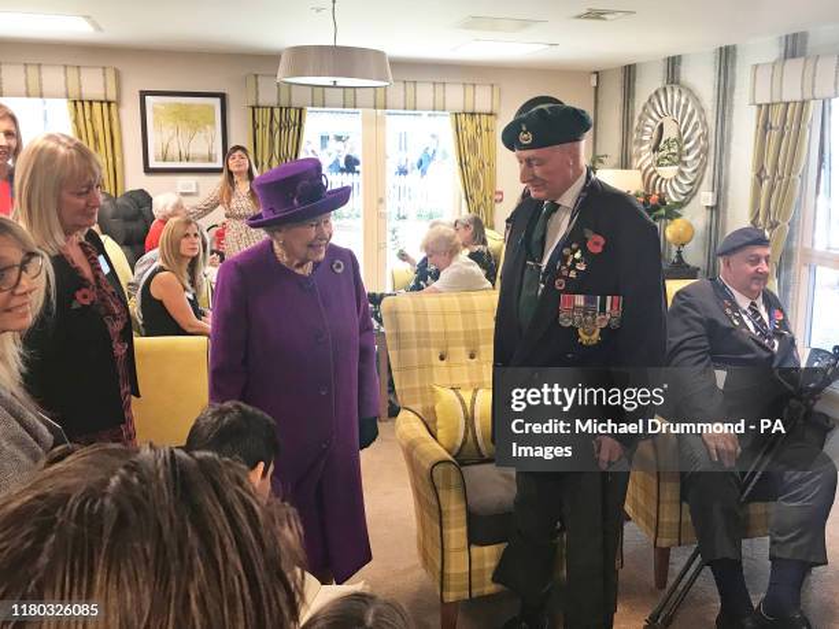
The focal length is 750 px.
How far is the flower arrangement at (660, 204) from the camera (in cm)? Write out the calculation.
Edges: (635, 193), (680, 216)
True size ≈ 38.2 cm
Size in pixels = √((680 − 635)² + (216 − 193)²) = 51 px
Depth = focal length × true size / size in pixels = 750 × 38.2 / 51 = 561.8 cm
